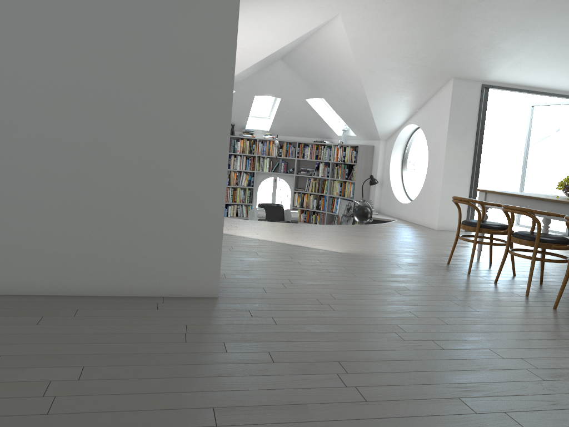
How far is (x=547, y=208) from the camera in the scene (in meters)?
4.66

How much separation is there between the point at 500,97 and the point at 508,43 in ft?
55.1

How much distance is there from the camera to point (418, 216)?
339 inches

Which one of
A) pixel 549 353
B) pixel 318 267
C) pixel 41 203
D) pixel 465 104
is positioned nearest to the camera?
pixel 549 353

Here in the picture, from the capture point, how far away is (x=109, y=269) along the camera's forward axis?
3160 mm

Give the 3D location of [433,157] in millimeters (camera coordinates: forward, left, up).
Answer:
(8250, -2499, 688)

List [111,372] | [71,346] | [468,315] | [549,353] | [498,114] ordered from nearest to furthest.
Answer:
[111,372], [71,346], [549,353], [468,315], [498,114]

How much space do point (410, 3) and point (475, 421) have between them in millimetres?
5417

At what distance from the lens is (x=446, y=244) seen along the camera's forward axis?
6.57 metres

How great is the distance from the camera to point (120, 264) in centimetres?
317

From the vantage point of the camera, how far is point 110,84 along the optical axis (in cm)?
305

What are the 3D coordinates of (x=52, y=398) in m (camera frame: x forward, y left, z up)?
(1.88, 0.88, -0.76)

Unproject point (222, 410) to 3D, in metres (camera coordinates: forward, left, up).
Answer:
(1.89, 0.24, -0.81)

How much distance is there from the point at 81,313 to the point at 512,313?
289 centimetres

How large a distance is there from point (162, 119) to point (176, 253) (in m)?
0.88

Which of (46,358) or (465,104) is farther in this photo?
(465,104)

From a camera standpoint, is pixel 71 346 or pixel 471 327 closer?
pixel 71 346

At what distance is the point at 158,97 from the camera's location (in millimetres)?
3121

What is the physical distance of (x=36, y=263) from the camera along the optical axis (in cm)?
306

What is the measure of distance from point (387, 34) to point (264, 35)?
5.52 feet

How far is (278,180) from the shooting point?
3679 centimetres

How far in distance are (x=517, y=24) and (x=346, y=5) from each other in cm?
237
